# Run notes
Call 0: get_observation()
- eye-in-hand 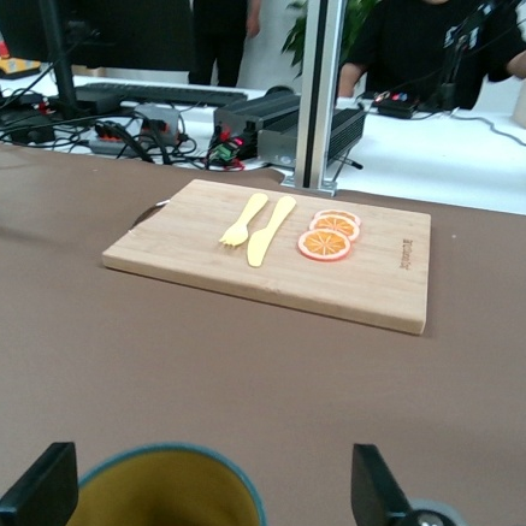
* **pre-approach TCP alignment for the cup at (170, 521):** left: 2.0 cm, down: 3.6 cm
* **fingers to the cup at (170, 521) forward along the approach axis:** 2.7 cm
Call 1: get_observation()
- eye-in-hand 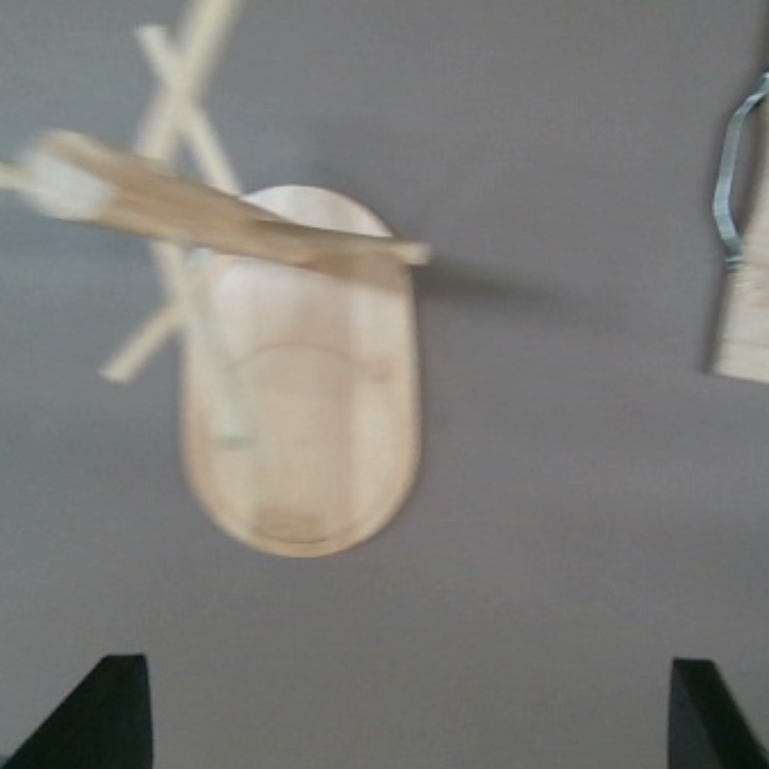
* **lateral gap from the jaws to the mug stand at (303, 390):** left: 8.5 cm
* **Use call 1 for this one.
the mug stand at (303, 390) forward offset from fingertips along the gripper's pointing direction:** 35.8 cm
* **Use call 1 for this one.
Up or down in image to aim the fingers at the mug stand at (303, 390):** up
